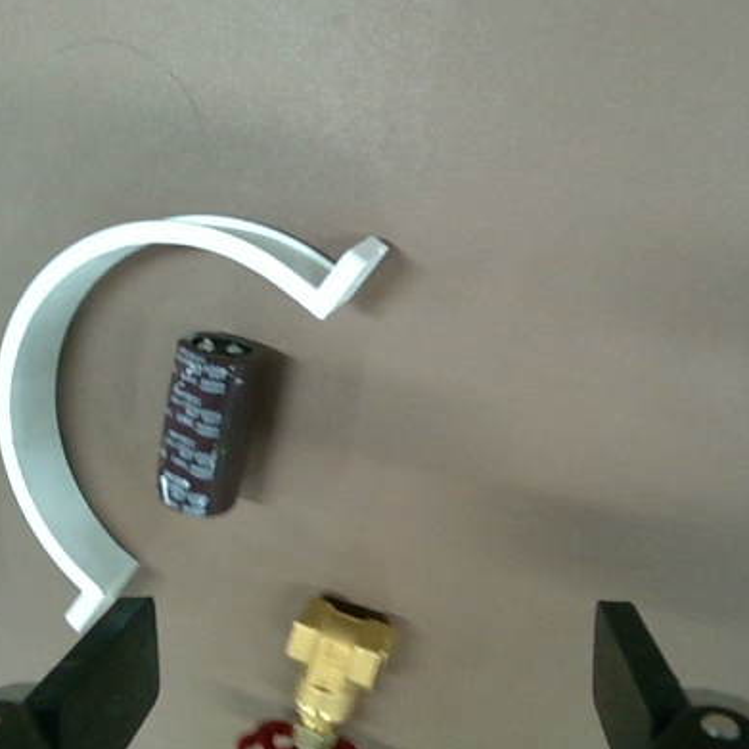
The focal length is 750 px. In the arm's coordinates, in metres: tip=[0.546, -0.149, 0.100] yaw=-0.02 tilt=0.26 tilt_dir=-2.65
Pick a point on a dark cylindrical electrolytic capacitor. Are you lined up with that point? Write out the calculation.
Dark cylindrical electrolytic capacitor: at (217, 370)
Spot straight below the gripper: (460, 472)
Offset right in the picture ≈ -0.077 m
Offset up in the picture ≈ 0.040 m
Picture right, in the arm's axes = (cos(yaw), sin(yaw)) = (cos(-0.02), sin(-0.02)) = (1.000, -0.020)
Picture up, in the arm's axes = (-sin(yaw), cos(yaw)) = (0.020, 1.000)
Move = offset right * picture right + offset up * picture up = -0.077 * (1.000, -0.020) + 0.040 * (0.020, 1.000) = (-0.076, 0.042) m
Goal = tip + move = (0.546, -0.149) + (-0.076, 0.042) = (0.470, -0.107) m
Length of the move = sqrt((-0.076)^2 + 0.042^2) = 0.087 m
Lined up (within 0.02 m)? 0.087 >= 0.02, so no
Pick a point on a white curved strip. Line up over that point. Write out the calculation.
White curved strip: at (320, 284)
Spot straight below the gripper: (460, 472)
Offset right in the picture ≈ -0.040 m
Offset up in the picture ≈ 0.069 m
Picture right, in the arm's axes = (cos(yaw), sin(yaw)) = (cos(-0.02), sin(-0.02)) = (1.000, -0.020)
Picture up, in the arm's axes = (-sin(yaw), cos(yaw)) = (0.020, 1.000)
Move = offset right * picture right + offset up * picture up = -0.040 * (1.000, -0.020) + 0.069 * (0.020, 1.000) = (-0.039, 0.070) m
Goal = tip + move = (0.546, -0.149) + (-0.039, 0.070) = (0.507, -0.079) m
Length of the move = sqrt((-0.039)^2 + 0.070^2) = 0.080 m
Lined up to begin with (within 0.02 m)? 0.080 >= 0.02, so no
